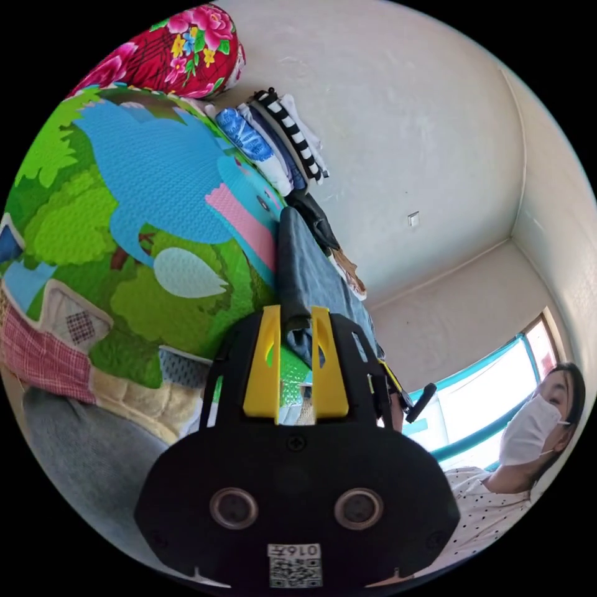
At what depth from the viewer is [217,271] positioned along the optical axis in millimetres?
161

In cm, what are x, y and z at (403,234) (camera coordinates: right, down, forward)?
(90.0, -61.1, 128.4)

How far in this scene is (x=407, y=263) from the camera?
160.1cm

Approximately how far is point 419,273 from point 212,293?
7.304ft

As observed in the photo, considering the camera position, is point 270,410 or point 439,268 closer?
point 270,410

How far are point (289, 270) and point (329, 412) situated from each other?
21.7 cm

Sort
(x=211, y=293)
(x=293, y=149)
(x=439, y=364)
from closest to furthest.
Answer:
(x=211, y=293)
(x=293, y=149)
(x=439, y=364)

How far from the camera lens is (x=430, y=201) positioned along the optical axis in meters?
1.006

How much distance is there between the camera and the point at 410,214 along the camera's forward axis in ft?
3.663

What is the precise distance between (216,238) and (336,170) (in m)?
1.036

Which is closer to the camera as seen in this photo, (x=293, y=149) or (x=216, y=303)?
(x=216, y=303)

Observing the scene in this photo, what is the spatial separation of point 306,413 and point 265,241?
301mm

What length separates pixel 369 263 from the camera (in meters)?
1.553

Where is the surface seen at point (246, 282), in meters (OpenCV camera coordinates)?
(-0.062, -0.026, 0.198)

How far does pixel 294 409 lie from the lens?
223 mm

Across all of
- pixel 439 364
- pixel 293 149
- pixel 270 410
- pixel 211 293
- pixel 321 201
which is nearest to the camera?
pixel 270 410

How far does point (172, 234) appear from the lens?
0.123 metres

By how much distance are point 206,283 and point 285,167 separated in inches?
26.03

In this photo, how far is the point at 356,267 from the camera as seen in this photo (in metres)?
1.327

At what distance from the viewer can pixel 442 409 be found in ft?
4.879

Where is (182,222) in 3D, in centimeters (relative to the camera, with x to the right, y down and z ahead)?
(-11.4, -8.0, 13.7)

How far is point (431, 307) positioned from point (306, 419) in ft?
7.450

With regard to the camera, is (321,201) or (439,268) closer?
(321,201)
